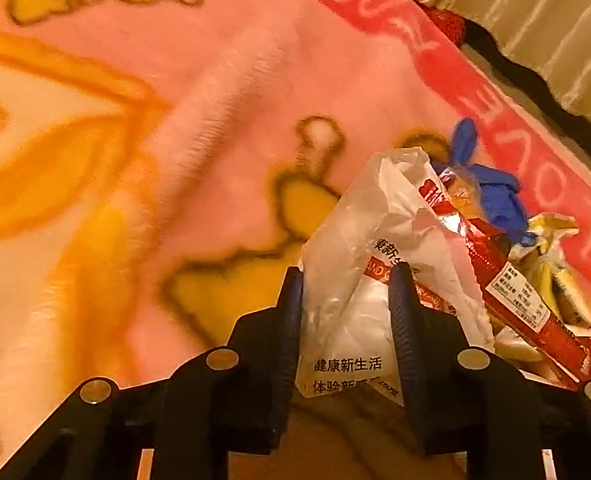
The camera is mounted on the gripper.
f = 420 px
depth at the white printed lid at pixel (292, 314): white printed lid not visible
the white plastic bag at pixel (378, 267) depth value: 114 millimeters
